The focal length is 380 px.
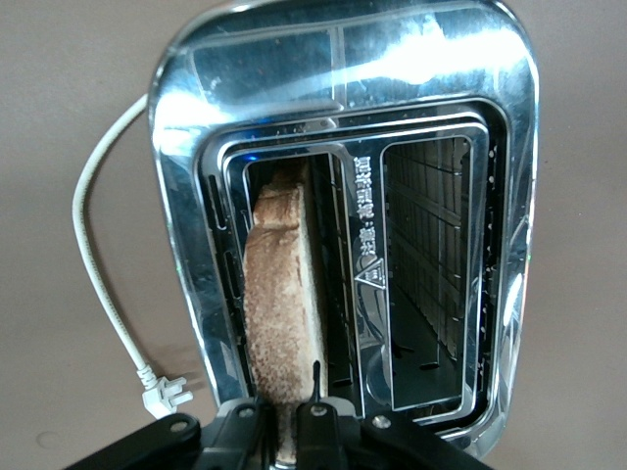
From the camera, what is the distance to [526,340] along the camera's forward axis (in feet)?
1.374

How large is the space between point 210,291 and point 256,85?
3.15 inches

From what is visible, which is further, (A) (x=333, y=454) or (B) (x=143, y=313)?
(B) (x=143, y=313)

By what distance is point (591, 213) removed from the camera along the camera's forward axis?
1.233 feet

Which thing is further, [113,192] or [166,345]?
[166,345]

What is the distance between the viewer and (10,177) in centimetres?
29.2

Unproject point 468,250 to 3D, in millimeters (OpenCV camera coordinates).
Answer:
(66, 5, 165)

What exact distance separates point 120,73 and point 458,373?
30.2 centimetres

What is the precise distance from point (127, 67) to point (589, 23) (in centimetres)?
37.3

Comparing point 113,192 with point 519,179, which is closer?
point 519,179

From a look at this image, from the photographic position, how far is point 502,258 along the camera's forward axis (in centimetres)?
16.4

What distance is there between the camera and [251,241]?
0.422ft

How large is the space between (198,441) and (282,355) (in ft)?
0.111

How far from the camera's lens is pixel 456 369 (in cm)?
19.3

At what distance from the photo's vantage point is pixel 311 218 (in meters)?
0.166

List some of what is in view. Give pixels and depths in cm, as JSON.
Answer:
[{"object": "slice", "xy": [285, 295], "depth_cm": 11.5}]

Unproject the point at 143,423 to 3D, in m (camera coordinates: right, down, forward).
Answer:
(-0.176, 0.188, 0.383)

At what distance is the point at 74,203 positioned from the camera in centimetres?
30.2
